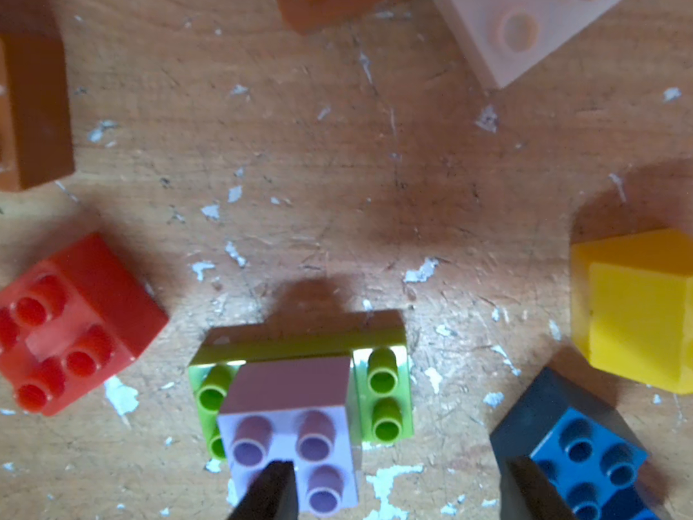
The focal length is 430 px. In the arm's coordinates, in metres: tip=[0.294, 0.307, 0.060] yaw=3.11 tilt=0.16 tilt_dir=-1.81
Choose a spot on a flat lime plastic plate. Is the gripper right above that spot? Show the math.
Flat lime plastic plate: pixel (383, 393)
Spot straight below the gripper: (398, 384)
Offset right in the picture ≈ -0.004 m
Offset up in the picture ≈ -0.001 m
Picture right, in the arm's axes = (cos(yaw), sin(yaw)) = (cos(3.11), sin(3.11)) = (-1.000, 0.032)
Picture up, in the arm's axes = (-sin(yaw), cos(yaw)) = (-0.032, -1.000)
Move = offset right · picture right + offset up · picture up = -0.004 · (-1.000, 0.032) + (-0.001) · (-0.032, -1.000) = (0.004, 0.001) m
Target = tip + move = (0.294, 0.307) + (0.004, 0.001) = (0.298, 0.308) m
Distance to move = √(0.004² + 0.001²) = 0.004 m
Lined up (within 0.02 m)? 0.004 < 0.02, so yes
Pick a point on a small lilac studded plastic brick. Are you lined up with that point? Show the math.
Small lilac studded plastic brick: pixel (288, 442)
Spot straight below the gripper: (398, 384)
Offset right in the picture ≈ -0.028 m
Offset up in the picture ≈ -0.002 m
Picture right, in the arm's axes = (cos(yaw), sin(yaw)) = (cos(3.11), sin(3.11)) = (-1.000, 0.032)
Picture up, in the arm's axes = (-sin(yaw), cos(yaw)) = (-0.032, -1.000)
Move = offset right · picture right + offset up · picture up = -0.028 · (-1.000, 0.032) + (-0.002) · (-0.032, -1.000) = (0.028, 0.001) m
Target = tip + move = (0.294, 0.307) + (0.028, 0.001) = (0.322, 0.308) m
Distance to move = √(0.028² + 0.001²) = 0.028 m
Lined up (within 0.02 m)? 0.028 ≥ 0.02, so no
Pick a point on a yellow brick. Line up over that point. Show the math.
Yellow brick: pixel (650, 313)
Spot straight below the gripper: (398, 384)
Offset right in the picture ≈ 0.065 m
Offset up in the picture ≈ 0.026 m
Picture right, in the arm's axes = (cos(yaw), sin(yaw)) = (cos(3.11), sin(3.11)) = (-1.000, 0.032)
Picture up, in the arm's axes = (-sin(yaw), cos(yaw)) = (-0.032, -1.000)
Move = offset right · picture right + offset up · picture up = 0.065 · (-1.000, 0.032) + 0.026 · (-0.032, -1.000) = (-0.066, -0.024) m
Target = tip + move = (0.294, 0.307) + (-0.066, -0.024) = (0.228, 0.283) m
Distance to move = √((-0.066)² + (-0.024)²) = 0.070 m
Lined up before the move (within 0.02 m)? 0.070 ≥ 0.02, so no
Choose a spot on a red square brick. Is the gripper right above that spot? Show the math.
Red square brick: pixel (62, 324)
Spot straight below the gripper: (398, 384)
Offset right in the picture ≈ -0.085 m
Offset up in the picture ≈ 0.023 m
Picture right, in the arm's axes = (cos(yaw), sin(yaw)) = (cos(3.11), sin(3.11)) = (-1.000, 0.032)
Picture up, in the arm's axes = (-sin(yaw), cos(yaw)) = (-0.032, -1.000)
Move = offset right · picture right + offset up · picture up = -0.085 · (-1.000, 0.032) + 0.023 · (-0.032, -1.000) = (0.084, -0.026) m
Target = tip + move = (0.294, 0.307) + (0.084, -0.026) = (0.378, 0.281) m
Distance to move = √(0.084² + (-0.026)²) = 0.088 m
Lined up (within 0.02 m)? 0.088 ≥ 0.02, so no
